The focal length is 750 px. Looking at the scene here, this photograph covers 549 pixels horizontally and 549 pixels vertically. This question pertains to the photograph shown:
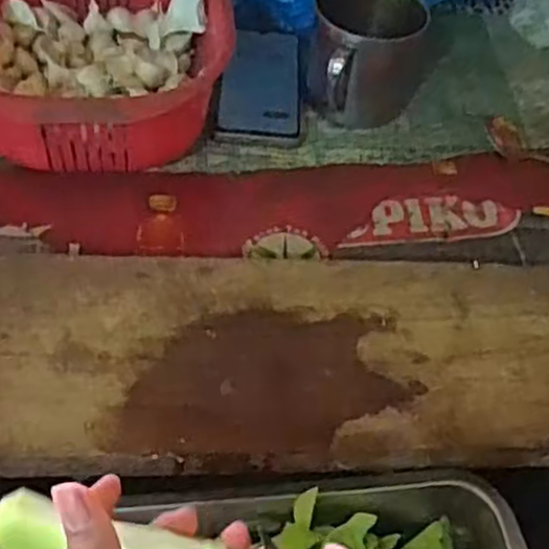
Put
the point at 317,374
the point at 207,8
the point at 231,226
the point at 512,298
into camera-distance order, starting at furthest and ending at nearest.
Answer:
the point at 207,8 → the point at 231,226 → the point at 512,298 → the point at 317,374

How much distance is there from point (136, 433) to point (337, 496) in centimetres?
12.7

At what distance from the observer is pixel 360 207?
0.62 meters

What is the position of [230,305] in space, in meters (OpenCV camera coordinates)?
(-0.029, 0.021, 0.497)

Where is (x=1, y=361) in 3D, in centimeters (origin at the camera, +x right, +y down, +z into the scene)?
(-16.4, 5.2, 45.0)

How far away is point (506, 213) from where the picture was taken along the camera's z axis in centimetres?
63.3

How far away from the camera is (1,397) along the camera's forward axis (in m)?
0.43

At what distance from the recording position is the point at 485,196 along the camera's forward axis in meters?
0.65

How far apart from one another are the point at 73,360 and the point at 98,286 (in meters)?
0.06

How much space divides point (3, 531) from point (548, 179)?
539 mm

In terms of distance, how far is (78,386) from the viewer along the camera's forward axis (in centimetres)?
44.5

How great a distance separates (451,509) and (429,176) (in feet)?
0.97

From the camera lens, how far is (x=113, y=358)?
1.510 ft

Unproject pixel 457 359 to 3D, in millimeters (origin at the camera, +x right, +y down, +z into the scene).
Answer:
(119, 55, 486)

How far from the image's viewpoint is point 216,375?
1.512ft

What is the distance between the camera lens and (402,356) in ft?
1.59

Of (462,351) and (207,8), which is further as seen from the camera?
(207,8)

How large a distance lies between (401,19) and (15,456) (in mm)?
482

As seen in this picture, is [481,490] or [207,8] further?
[207,8]

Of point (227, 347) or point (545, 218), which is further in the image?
point (545, 218)

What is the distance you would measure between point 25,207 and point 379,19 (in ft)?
1.12

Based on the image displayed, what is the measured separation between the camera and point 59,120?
0.54 meters

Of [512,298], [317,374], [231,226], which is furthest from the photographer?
[231,226]
